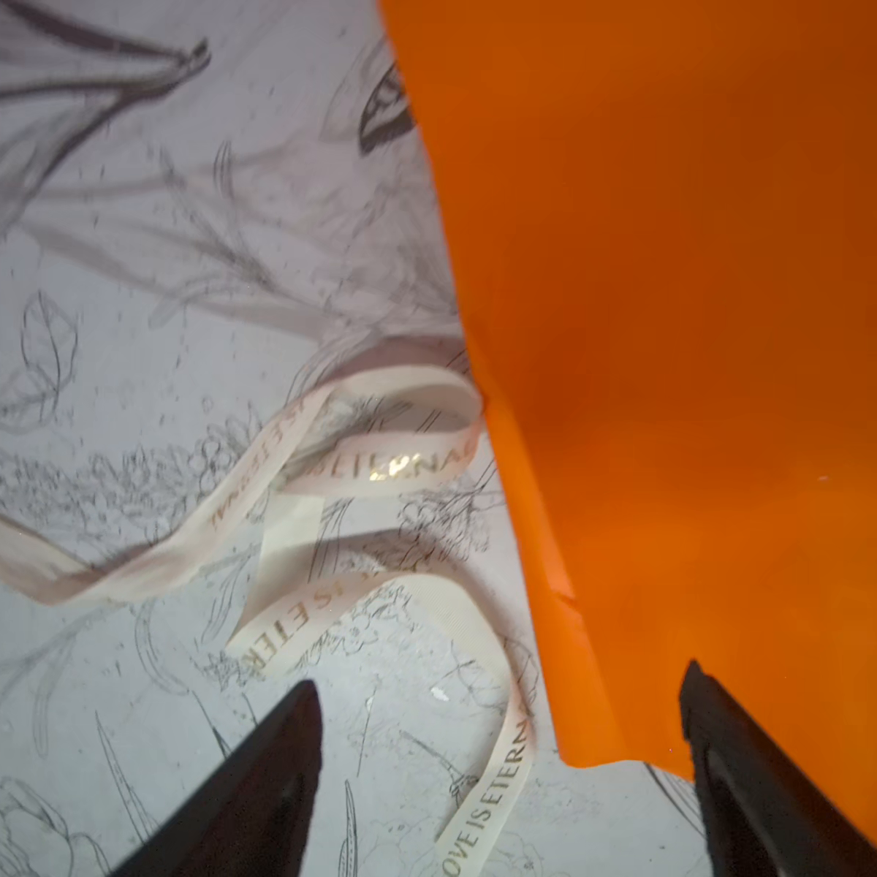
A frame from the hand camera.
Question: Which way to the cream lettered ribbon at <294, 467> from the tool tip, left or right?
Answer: It's left for the cream lettered ribbon at <294, 467>.

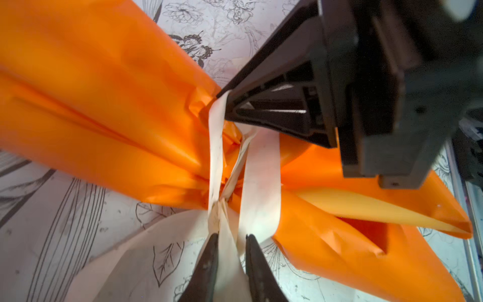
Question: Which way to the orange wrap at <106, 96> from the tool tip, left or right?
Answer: It's left for the orange wrap at <106, 96>.

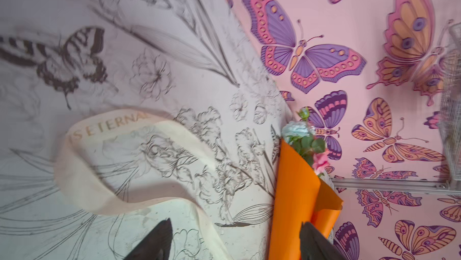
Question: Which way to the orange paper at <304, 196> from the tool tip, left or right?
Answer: It's right for the orange paper at <304, 196>.

